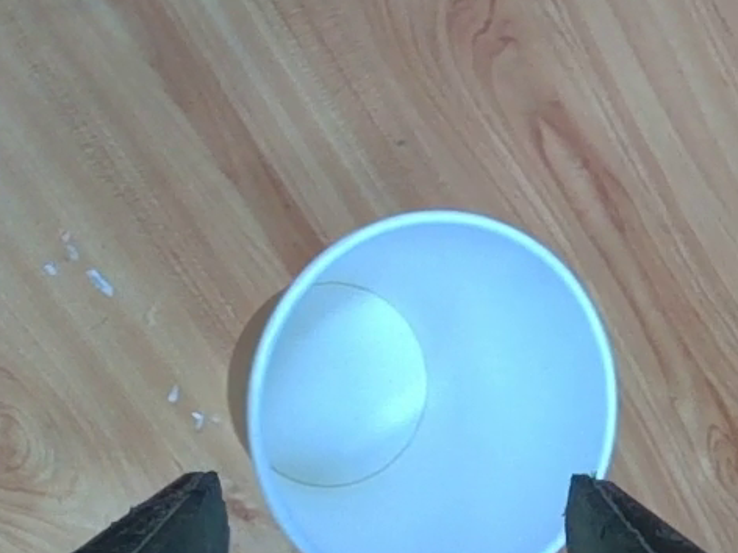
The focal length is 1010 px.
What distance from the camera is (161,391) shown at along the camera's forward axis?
11.53 inches

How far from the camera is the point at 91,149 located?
289mm

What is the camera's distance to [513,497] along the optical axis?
23.8 centimetres

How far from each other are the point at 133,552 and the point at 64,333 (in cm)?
18.7

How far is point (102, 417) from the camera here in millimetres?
287

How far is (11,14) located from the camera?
284 mm

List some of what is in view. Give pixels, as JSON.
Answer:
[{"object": "cup", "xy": [429, 410]}]

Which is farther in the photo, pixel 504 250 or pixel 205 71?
pixel 205 71

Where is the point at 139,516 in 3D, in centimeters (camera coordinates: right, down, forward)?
(-2.8, 2.9, 12.2)

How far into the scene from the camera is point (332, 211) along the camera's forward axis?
0.31 metres

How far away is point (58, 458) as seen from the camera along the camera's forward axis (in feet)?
0.93

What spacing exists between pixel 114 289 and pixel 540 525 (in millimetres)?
138

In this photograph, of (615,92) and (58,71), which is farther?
(615,92)

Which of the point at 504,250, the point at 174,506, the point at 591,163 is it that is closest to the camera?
the point at 174,506

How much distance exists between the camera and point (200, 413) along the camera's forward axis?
296mm

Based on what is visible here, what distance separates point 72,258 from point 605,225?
0.566 ft

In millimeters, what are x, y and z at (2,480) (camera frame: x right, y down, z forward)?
(-101, 57, 278)

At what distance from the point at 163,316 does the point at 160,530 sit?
18.2 cm
